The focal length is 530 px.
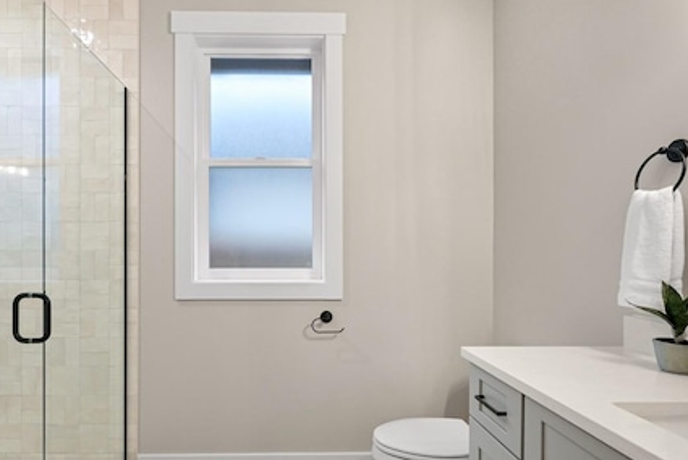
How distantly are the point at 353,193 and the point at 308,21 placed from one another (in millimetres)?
872

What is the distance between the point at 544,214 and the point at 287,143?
128cm

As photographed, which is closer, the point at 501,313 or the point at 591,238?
the point at 591,238

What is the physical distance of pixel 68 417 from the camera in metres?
1.90

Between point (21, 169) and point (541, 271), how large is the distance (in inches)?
77.7

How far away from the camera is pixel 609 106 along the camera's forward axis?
183cm

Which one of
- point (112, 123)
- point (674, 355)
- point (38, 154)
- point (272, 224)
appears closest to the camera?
point (674, 355)

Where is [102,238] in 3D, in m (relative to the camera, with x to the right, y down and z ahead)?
(-1.07, 0.04, 2.23)

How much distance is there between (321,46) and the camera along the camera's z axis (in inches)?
106

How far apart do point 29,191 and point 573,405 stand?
1.64 meters

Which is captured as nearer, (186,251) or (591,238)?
(591,238)

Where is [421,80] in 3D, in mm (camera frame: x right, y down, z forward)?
(375, -743, 2689)

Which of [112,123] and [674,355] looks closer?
[674,355]

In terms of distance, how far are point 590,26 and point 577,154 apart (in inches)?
17.2

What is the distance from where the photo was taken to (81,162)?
6.71 ft

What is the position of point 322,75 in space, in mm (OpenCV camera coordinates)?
(-116, -781, 2682)

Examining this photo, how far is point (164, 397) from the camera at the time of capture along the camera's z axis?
8.22ft

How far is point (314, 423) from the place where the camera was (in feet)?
8.54

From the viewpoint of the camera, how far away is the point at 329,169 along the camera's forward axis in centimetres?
262

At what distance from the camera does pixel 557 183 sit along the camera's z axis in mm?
2144

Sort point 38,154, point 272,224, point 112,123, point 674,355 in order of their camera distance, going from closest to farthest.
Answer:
point 674,355
point 38,154
point 112,123
point 272,224

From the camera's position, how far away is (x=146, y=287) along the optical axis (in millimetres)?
2499

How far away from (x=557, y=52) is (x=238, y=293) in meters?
1.72
